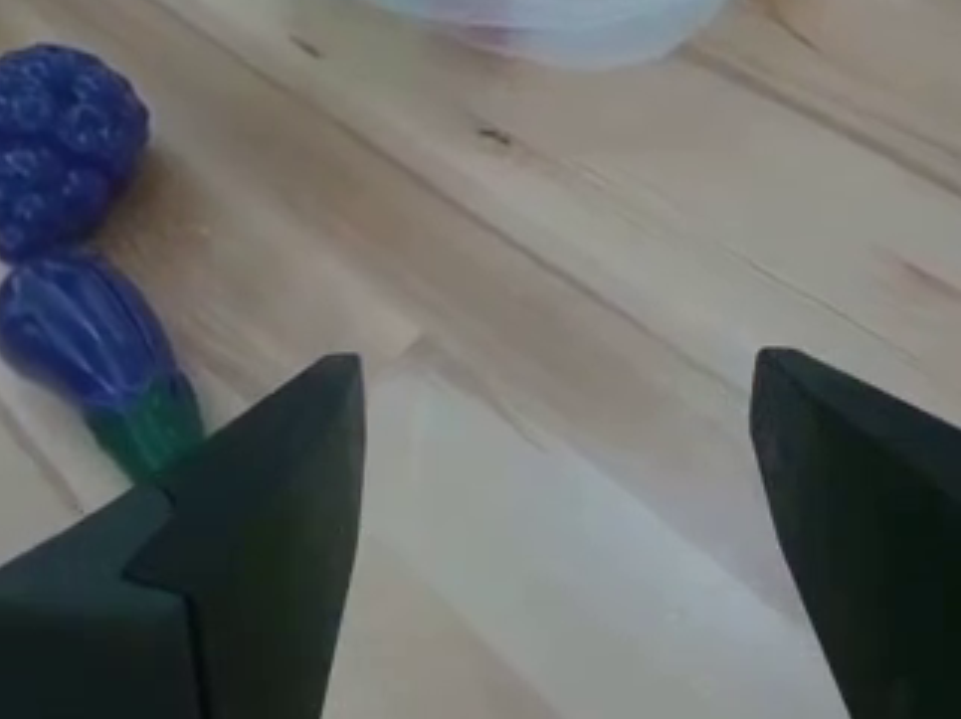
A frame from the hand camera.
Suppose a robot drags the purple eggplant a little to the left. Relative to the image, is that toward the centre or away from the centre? away from the centre
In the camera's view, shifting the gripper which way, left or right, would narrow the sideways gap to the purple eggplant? left
